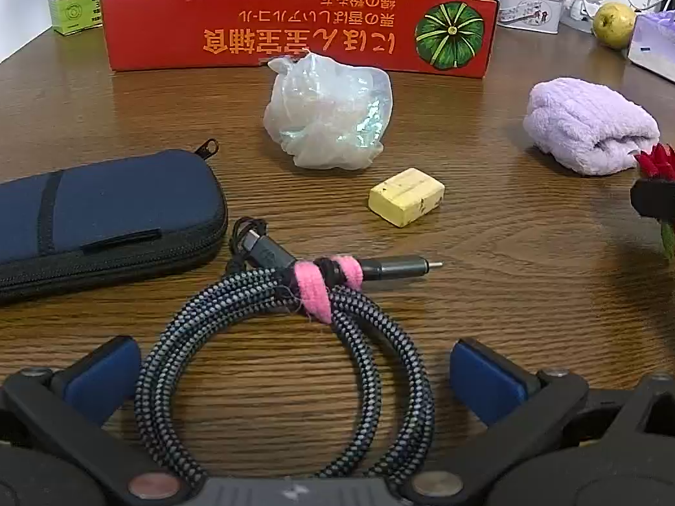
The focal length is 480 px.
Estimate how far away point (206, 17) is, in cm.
35.2
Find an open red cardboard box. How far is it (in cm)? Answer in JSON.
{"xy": [300, 34], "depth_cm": 36.1}
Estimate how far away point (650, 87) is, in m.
0.432
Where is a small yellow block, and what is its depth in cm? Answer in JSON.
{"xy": [407, 196], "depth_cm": 21.3}
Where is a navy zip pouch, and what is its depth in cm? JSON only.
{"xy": [66, 224], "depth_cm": 16.8}
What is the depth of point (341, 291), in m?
0.165
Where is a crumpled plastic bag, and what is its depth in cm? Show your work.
Location: (330, 112)
Opposite edges: (266, 107), (390, 117)
Size in pixels = √((390 − 266)² + (117 − 107)²) = 124 px
True size ≈ 5.9 cm
Distance = focal length × true size / size in pixels = 480 × 5.9 / 124 = 22.8 cm
